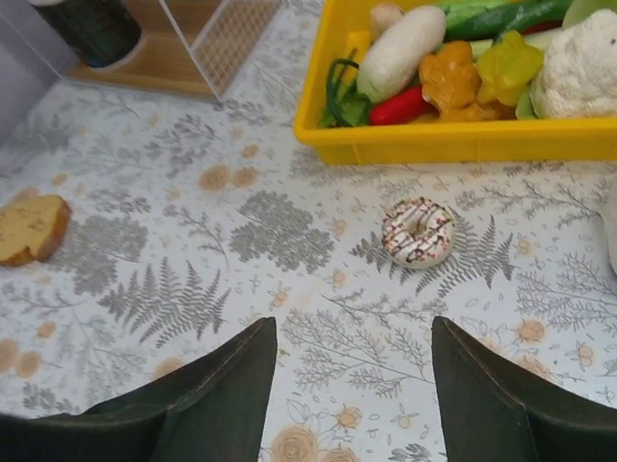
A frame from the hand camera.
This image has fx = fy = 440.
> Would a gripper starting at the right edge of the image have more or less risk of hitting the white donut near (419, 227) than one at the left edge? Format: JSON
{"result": "more"}
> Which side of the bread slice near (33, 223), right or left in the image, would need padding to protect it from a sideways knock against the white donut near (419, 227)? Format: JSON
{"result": "right"}
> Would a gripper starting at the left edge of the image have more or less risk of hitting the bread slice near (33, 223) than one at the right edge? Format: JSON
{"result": "more"}
